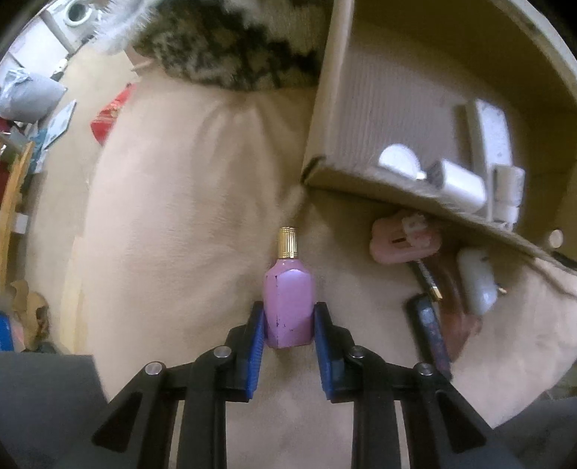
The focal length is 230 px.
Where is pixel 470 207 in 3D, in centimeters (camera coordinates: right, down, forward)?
(12.5, -2.1, 12.2)

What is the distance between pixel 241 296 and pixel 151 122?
16.3cm

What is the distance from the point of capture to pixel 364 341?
0.429 feet

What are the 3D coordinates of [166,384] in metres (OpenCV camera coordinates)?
(-0.043, 0.052, 0.059)

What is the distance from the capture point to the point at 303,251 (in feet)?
0.458

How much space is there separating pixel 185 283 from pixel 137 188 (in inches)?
3.22

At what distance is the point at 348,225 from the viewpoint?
0.473 ft

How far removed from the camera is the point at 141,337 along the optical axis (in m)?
0.124

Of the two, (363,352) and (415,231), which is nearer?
(363,352)

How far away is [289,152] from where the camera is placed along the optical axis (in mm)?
151

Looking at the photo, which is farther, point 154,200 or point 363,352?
point 154,200

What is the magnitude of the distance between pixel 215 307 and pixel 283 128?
0.130 m

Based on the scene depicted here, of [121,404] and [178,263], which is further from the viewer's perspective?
[178,263]

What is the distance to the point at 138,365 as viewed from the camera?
0.393 feet

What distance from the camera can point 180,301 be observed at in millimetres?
130

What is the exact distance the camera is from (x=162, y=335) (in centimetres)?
12.5

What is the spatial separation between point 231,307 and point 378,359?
91 mm
